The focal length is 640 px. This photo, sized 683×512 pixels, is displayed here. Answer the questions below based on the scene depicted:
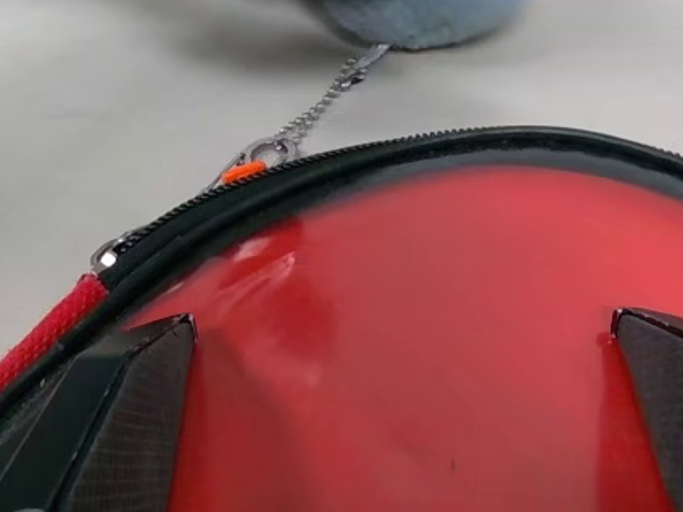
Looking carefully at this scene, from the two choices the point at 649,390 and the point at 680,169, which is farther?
the point at 680,169

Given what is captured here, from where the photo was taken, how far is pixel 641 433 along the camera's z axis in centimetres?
9.6

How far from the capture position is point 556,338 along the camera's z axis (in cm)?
10.5

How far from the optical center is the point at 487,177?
4.96 inches

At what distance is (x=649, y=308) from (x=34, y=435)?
9.7cm

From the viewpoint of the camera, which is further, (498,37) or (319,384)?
(498,37)

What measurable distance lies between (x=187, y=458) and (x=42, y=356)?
0.029 metres

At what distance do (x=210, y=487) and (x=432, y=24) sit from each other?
131mm

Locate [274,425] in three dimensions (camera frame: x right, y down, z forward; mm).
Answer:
(-10, 27, 98)

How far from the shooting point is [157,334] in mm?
88

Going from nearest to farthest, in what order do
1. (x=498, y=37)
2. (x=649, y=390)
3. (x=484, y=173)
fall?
(x=649, y=390) → (x=484, y=173) → (x=498, y=37)

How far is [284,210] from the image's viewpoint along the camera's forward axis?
0.121 m

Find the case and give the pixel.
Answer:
[477,377]

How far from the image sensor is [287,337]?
0.107 meters

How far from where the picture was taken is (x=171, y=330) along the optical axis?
92 mm

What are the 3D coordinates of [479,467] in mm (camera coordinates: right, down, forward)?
(20, 32, 93)

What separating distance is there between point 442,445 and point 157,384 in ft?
0.141

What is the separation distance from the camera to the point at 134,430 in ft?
0.246
